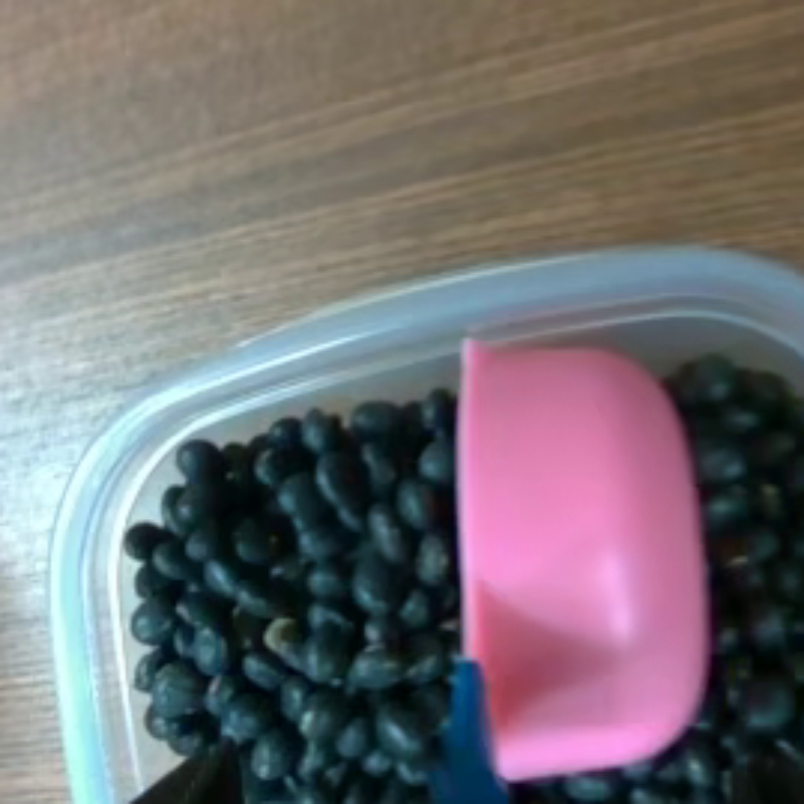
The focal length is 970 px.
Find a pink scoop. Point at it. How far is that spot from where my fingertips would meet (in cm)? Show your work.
Where the fingertips would meet: at (496, 802), depth ≈ 9.5 cm
Pink scoop: at (584, 569), depth ≈ 13.7 cm
Forward = object depth − fingertip depth = 13.7 − 9.5 = 4.2 cm
Right of the fingertips ≈ 1.2 cm
Down from the fingertips ≈ -1.8 cm
Total distance = √(forward² + right² + down²) = √(4.2² + 1.2² + (-1.8)²) = 4.7 cm
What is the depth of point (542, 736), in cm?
14.1
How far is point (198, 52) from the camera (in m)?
0.267
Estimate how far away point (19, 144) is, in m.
0.284
